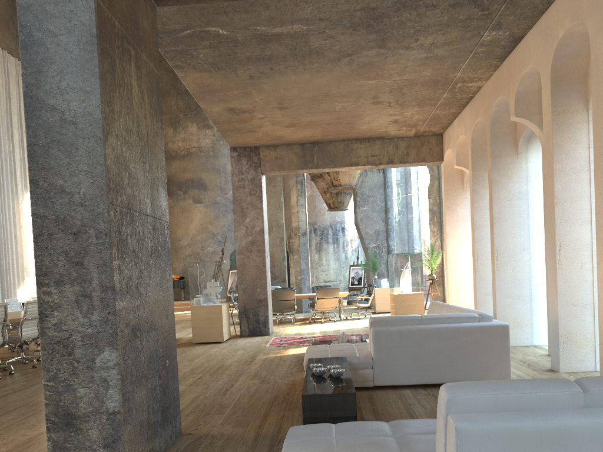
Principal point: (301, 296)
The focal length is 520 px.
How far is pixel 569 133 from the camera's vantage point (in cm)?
548

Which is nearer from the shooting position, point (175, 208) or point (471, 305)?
point (471, 305)

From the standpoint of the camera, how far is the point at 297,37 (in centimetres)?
581

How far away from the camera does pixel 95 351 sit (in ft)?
9.48

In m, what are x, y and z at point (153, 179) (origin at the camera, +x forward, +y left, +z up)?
(3.64, 1.04, 0.82)

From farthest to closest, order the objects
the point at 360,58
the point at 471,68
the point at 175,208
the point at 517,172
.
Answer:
the point at 175,208
the point at 517,172
the point at 471,68
the point at 360,58

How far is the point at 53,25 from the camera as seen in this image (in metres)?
2.83

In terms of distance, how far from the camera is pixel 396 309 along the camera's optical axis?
34.3 ft

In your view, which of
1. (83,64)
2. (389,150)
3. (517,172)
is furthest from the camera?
(389,150)

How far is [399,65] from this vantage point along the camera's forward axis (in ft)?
22.0

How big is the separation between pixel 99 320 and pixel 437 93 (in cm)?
673

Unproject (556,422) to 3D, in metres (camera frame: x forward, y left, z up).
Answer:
(1.85, -0.91, -0.45)

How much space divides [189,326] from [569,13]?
10877 mm

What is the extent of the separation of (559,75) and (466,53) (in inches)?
55.1

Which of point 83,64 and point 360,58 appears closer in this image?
point 83,64

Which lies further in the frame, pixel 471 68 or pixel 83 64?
pixel 471 68

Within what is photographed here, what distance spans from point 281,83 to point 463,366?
4570mm

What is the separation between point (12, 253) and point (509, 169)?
14.7 metres

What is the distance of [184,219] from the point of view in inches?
950

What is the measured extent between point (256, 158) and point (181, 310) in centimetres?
1247

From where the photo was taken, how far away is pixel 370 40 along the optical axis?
5956 mm

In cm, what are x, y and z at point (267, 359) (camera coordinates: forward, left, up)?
(746, 49, -92)

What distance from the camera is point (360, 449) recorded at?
92.9 inches
